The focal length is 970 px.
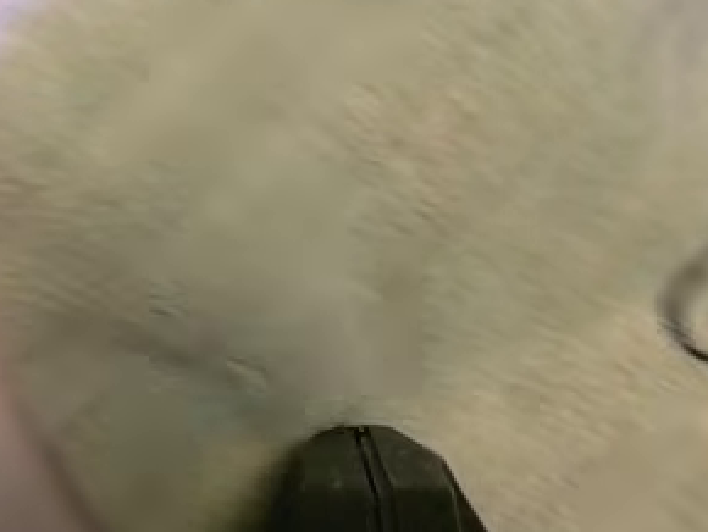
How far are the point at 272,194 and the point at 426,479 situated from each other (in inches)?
1.52

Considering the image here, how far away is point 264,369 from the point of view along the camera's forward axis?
112 millimetres

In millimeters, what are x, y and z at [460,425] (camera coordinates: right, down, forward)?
(13, 20, 118)

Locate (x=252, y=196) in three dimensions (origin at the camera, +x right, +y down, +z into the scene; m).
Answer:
(-0.012, -0.008, 0.115)

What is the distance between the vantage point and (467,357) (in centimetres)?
11.9

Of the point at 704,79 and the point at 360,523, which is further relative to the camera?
the point at 704,79

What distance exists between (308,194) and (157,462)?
0.04m

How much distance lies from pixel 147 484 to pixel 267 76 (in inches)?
1.98

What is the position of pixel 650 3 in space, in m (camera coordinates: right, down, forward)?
(0.038, -0.034, 0.133)

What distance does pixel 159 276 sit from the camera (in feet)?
0.36

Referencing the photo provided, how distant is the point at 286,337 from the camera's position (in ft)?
0.37

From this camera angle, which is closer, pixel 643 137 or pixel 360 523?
pixel 360 523

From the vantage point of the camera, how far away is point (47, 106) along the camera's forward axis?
0.11 meters

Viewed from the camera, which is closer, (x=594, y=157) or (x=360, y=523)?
(x=360, y=523)

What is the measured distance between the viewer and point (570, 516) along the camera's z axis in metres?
0.12

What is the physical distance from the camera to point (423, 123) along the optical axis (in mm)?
120

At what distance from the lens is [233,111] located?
0.380ft

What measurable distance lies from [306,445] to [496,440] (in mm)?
24

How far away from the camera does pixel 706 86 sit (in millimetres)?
133

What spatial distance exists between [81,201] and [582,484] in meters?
0.07
